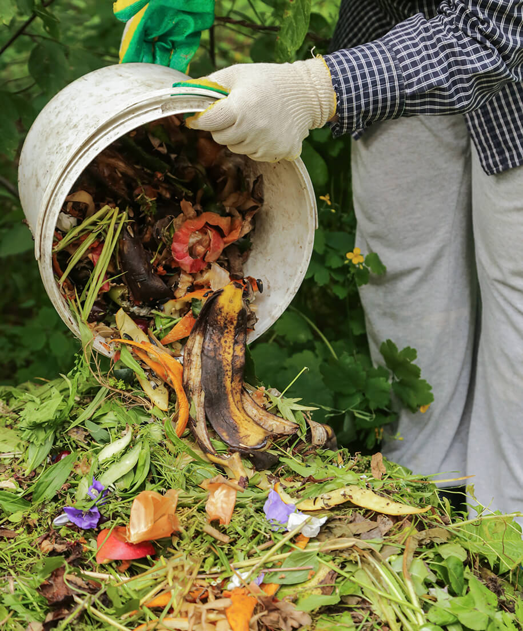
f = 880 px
From the lens, the brown banana peel at 228,385 is about eight hundred sixty-nine millimetres away.
From where the picture was taken, the white knit glove at 268,107 is about eight hundred thirty-two millimetres away.
The picture puts the shirt cuff at a depth of eight hundred sixty-seven millimetres.
The camera is separated from the spot at pixel 75,475 by eight hundred three millimetres.
Of the spot at pixel 384,247 and the spot at pixel 257,432, the one nearer the lens is the spot at pixel 257,432.
The camera depth at the white plastic bucket is seven hundred eighty-nine millimetres.
